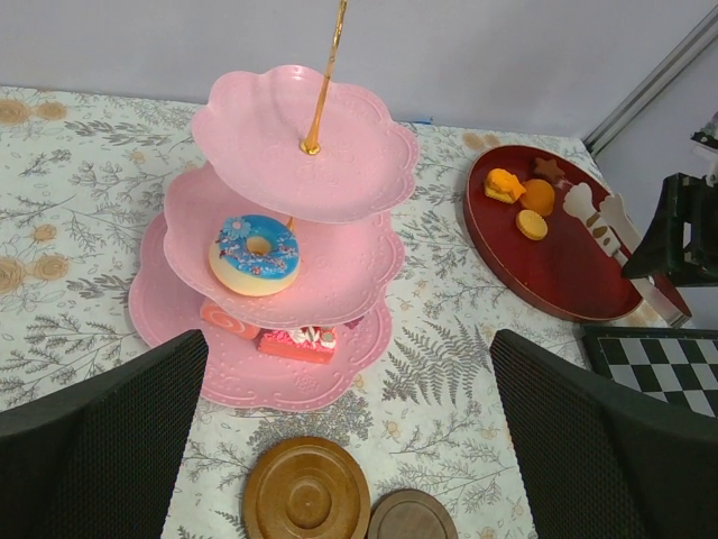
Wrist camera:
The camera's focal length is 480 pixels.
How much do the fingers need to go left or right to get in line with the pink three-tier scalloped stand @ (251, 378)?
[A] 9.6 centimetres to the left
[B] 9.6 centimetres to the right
[A] 9.6 centimetres to the left
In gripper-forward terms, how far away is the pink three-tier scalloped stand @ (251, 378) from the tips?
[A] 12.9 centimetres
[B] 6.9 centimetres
[A] 12.9 centimetres
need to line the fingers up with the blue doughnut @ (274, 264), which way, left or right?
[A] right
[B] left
[B] left
